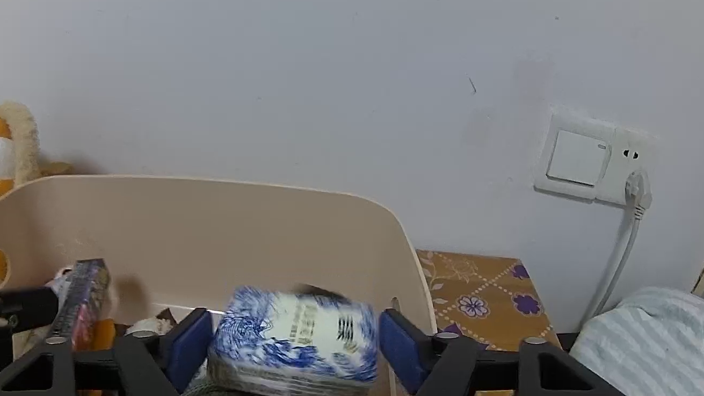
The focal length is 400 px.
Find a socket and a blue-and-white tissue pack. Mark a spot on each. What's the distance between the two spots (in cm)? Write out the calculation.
Socket: pixel (633, 148), depth ≈ 33.0 cm
Blue-and-white tissue pack: pixel (302, 347), depth ≈ 12.3 cm
Offset in the image plane ≈ 39.2 cm
Depth offset = 33.0 - 12.3 = 20.7 cm
Total distance = √(offset in the image plane² + depth offset²) = √(39.2² + 20.7²) = 44.3 cm
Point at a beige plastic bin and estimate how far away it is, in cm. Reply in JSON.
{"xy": [176, 243], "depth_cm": 29.9}
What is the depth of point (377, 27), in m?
0.322
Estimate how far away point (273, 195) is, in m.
0.273
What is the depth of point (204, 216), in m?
0.285
